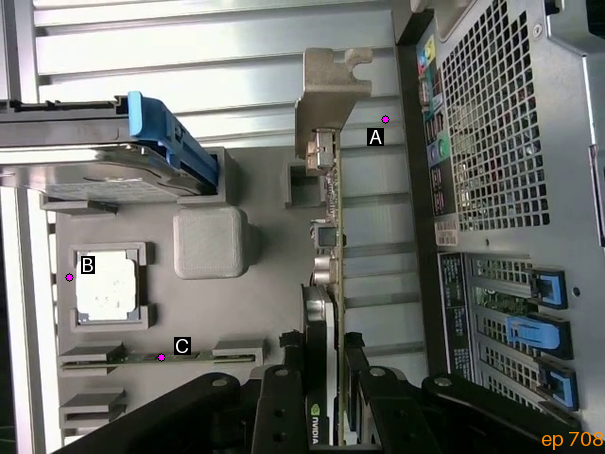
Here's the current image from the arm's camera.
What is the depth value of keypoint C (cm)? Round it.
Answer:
~27 cm
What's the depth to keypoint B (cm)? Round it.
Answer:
~28 cm
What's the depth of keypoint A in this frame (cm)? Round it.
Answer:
~30 cm
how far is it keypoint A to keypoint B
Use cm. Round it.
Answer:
~28 cm
